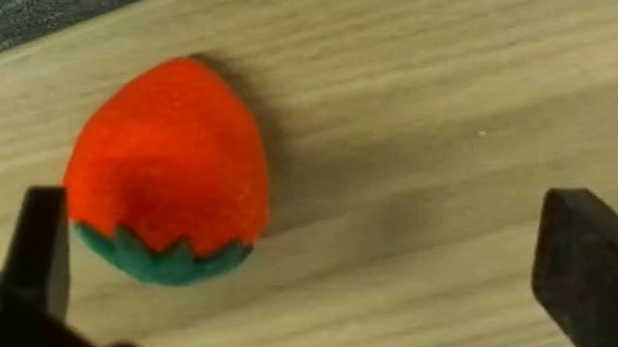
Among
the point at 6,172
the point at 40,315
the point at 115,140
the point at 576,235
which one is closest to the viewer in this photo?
the point at 40,315

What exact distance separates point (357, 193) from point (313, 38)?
0.132 feet

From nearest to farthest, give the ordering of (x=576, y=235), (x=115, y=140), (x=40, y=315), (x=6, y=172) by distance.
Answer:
1. (x=40, y=315)
2. (x=576, y=235)
3. (x=115, y=140)
4. (x=6, y=172)

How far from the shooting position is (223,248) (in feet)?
0.62

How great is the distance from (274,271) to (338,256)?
0.02 metres

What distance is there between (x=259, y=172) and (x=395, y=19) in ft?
0.16

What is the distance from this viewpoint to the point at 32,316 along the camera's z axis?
0.11m

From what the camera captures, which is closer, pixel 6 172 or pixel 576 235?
pixel 576 235

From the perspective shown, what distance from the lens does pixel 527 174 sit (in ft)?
0.74

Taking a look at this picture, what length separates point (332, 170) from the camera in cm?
22.2

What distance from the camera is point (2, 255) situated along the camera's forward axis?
22.3cm

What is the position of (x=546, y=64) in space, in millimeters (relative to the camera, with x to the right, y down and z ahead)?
(54, -26, 217)

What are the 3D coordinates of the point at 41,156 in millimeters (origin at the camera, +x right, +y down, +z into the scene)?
(-67, -4, 215)

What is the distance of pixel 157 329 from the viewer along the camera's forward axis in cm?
23.3

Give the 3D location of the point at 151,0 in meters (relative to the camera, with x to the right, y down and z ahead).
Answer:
(-0.038, -0.042, 0.206)

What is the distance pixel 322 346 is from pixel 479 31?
89 millimetres

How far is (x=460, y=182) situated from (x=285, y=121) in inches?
1.76

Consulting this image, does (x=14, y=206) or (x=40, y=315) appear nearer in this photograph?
(x=40, y=315)

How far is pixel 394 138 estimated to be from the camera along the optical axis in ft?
0.72

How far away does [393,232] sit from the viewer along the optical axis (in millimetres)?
228

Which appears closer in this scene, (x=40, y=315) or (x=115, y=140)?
(x=40, y=315)

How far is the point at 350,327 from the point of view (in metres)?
0.24

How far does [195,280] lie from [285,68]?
56mm
